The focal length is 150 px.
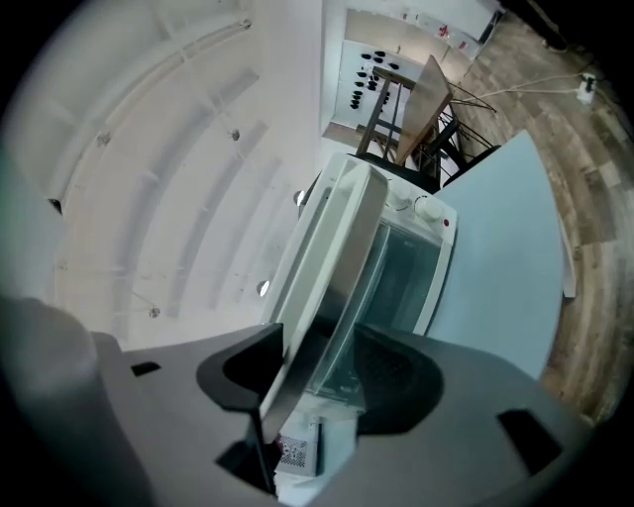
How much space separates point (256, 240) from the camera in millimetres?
5304

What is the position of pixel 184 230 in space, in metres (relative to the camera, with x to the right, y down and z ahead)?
(-2.722, -0.416, 2.458)

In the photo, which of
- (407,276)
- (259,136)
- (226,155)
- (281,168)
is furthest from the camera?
(281,168)

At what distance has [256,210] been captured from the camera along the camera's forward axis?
4.709 meters

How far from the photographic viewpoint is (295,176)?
5.621 metres

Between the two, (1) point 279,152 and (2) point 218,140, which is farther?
(1) point 279,152

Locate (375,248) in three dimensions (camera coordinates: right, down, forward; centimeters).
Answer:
(8.6, -0.4, 21.1)

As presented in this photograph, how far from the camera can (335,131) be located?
3.927 meters

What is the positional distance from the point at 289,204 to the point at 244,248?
9.740 ft

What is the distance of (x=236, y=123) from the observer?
7.929ft

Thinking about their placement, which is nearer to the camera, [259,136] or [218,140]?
[218,140]

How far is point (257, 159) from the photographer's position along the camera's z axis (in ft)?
12.181

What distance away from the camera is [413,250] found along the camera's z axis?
257 mm

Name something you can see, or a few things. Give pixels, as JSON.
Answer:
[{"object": "door", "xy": [342, 239]}]

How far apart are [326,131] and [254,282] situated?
20.508 feet

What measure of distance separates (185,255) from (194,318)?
2016mm

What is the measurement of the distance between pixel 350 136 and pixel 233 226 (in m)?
4.460

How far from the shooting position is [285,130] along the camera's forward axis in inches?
134.99
